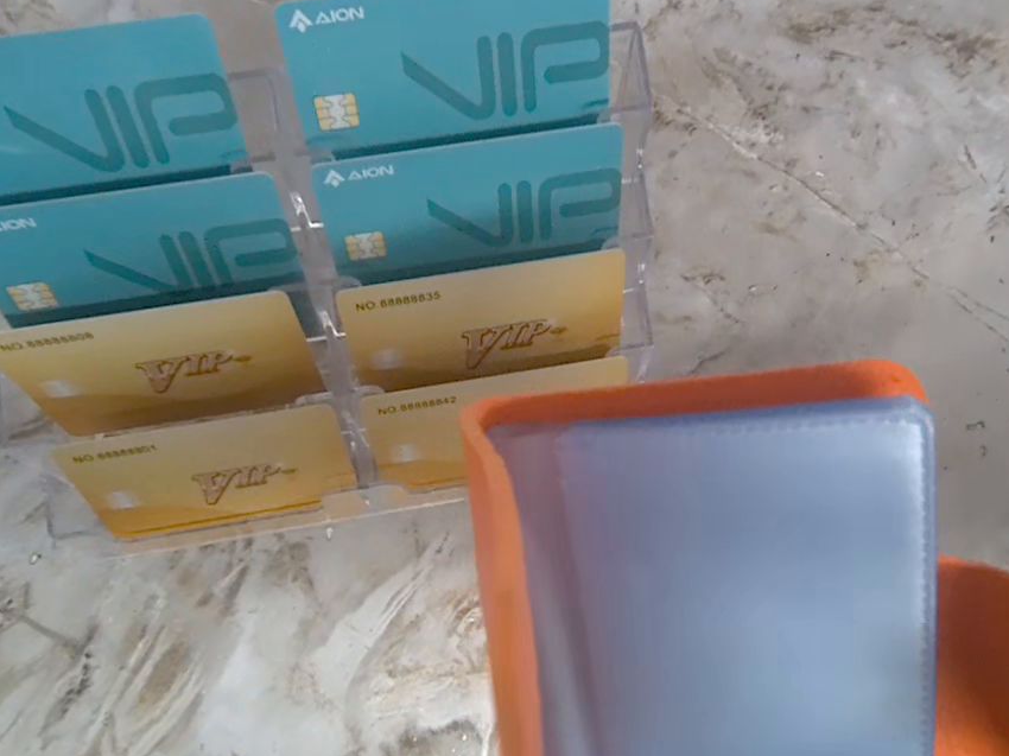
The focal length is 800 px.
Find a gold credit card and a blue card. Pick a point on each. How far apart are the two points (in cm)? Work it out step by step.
Gold credit card: at (221, 355), depth ≈ 24.3 cm
Blue card: at (435, 63), depth ≈ 21.1 cm
Gap across the image ≈ 9.7 cm
Depth gap = 24.3 − 21.1 = 3.2 cm
Distance = √(gap across the image² + depth gap²) = √(9.7² + 3.2²) = 10.2 cm
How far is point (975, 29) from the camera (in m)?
0.331
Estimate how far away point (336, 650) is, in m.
0.285
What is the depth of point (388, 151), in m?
0.225
